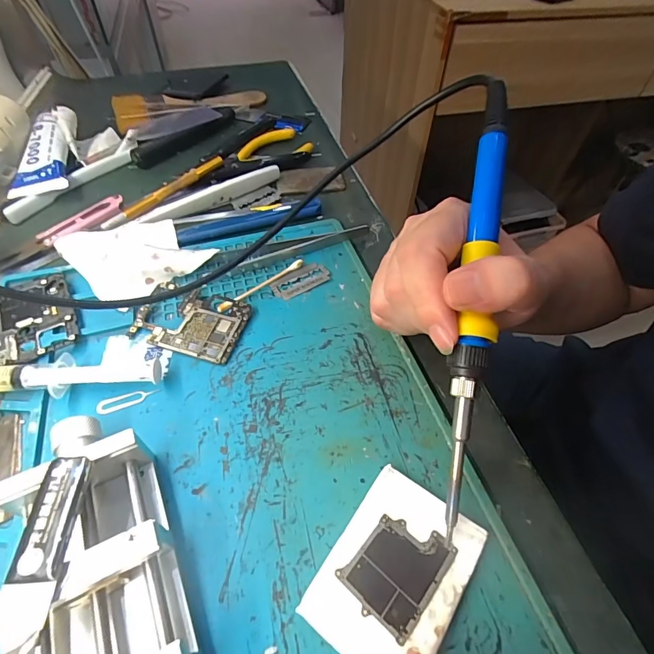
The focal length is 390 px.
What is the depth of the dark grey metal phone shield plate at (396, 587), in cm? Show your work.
Endpoints: (436, 531), (366, 615)
Physical size ~ 4.7 cm
Size in the image = sqrt((436 - 366)**2 + (615 - 531)**2) = 109 px
Depth = focal length * physical size / size in the image = 390 * 4.7 / 109 = 16.8 cm
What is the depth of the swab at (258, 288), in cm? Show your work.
Endpoints: (217, 310), (303, 261)
Physical size ~ 6.8 cm
Size in the image = sqrt((303 - 217)**2 + (310 - 261)**2) = 99 px
Depth = focal length * physical size / size in the image = 390 * 6.8 / 99 = 26.8 cm
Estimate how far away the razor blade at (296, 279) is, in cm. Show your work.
Endpoints: (274, 295), (326, 268)
Physical size ~ 4.1 cm
Size in the image = sqrt((326 - 274)**2 + (295 - 268)**2) = 59 px
Depth = focal length * physical size / size in the image = 390 * 4.1 / 59 = 27.1 cm
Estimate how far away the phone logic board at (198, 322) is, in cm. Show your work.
Endpoints: (138, 307), (240, 337)
Physical size ~ 6.8 cm
Size in the image = sqrt((240 - 138)**2 + (337 - 307)**2) = 106 px
Depth = focal length * physical size / size in the image = 390 * 6.8 / 106 = 25.0 cm
